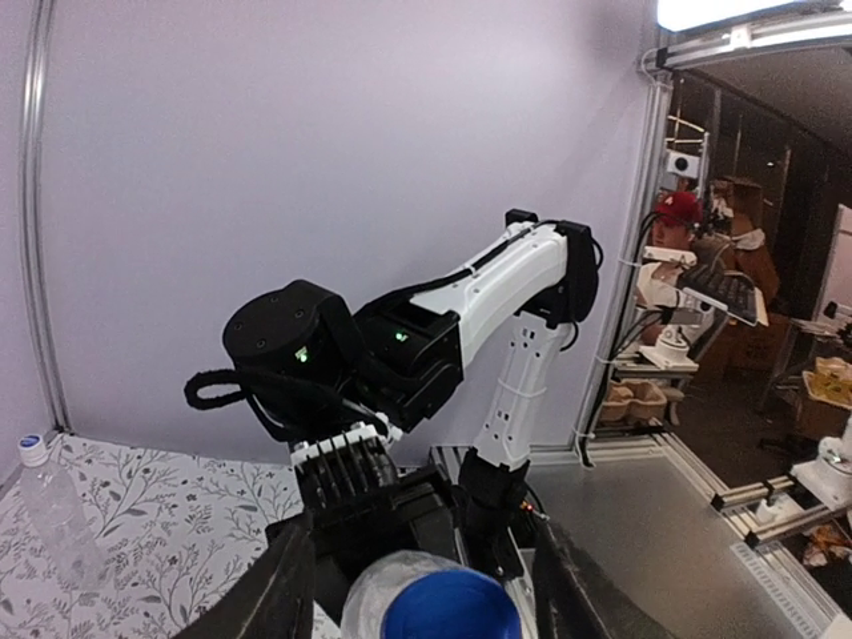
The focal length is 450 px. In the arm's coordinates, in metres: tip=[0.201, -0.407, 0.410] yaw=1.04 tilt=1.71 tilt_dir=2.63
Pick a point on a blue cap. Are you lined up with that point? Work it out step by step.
Blue cap: at (450, 605)
Spot straight below the gripper: below the picture
Offset right in the picture ≈ 0.006 m
Offset up in the picture ≈ -0.015 m (measured parallel to the ground, though from here the point appears above the landing spot)
Picture right, in the arm's axes = (cos(yaw), sin(yaw)) = (cos(1.04), sin(1.04)) = (0.506, 0.862)
Picture up, in the arm's axes = (-sin(yaw), cos(yaw)) = (-0.862, 0.506)
Move = offset right × picture right + offset up × picture up = 0.006 × (0.506, 0.862) + (-0.015) × (-0.862, 0.506) = (0.016, -0.002) m
Goal = tip + move = (0.201, -0.407) + (0.016, -0.002) = (0.217, -0.409) m
Distance to move = √(0.016² + (-0.002)²) = 0.016 m
Lined up (within 0.02 m)? 0.016 < 0.02, so yes
